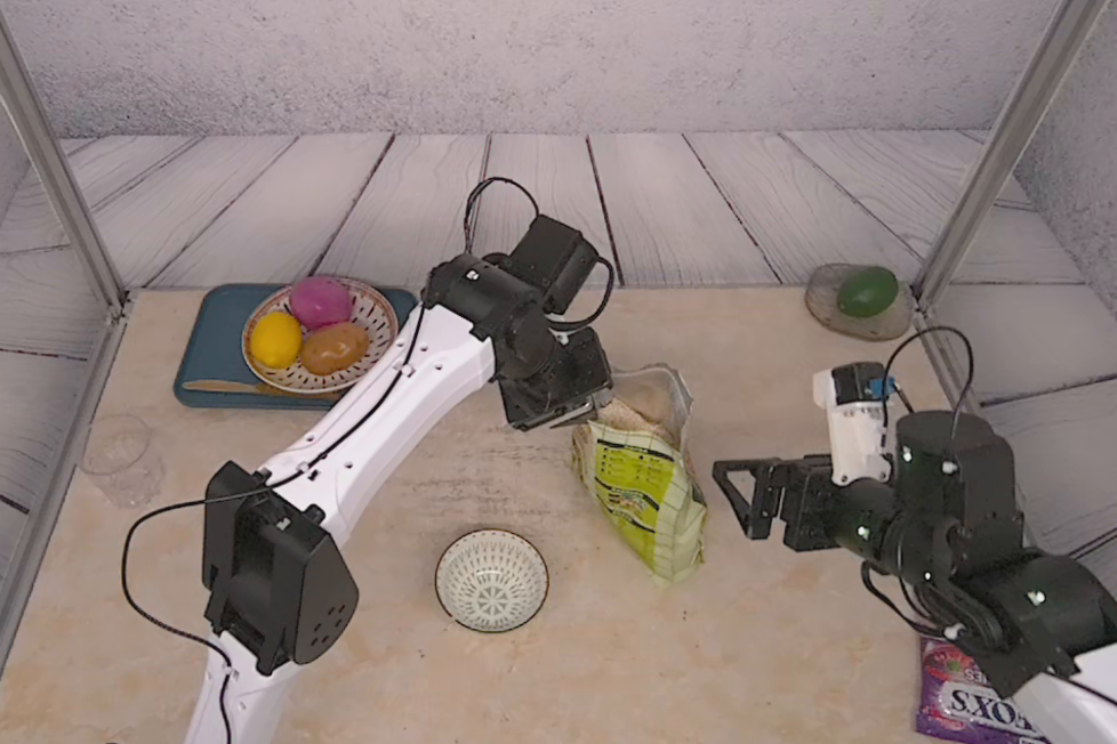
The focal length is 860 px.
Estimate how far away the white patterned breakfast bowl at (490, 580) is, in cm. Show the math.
Actual size ≈ 11.8 cm
Edges: (451, 619), (530, 540)
Size in the image = √((530 - 451)² + (619 - 540)²) = 112 px
Depth = focal length × actual size / size in the image = 860 × 11.8 / 112 = 90.6 cm
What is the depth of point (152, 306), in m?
1.247
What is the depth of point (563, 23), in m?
0.973
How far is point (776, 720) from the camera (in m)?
0.855
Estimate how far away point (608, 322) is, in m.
1.216
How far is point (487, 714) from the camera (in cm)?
85.5
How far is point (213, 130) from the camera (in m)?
1.078
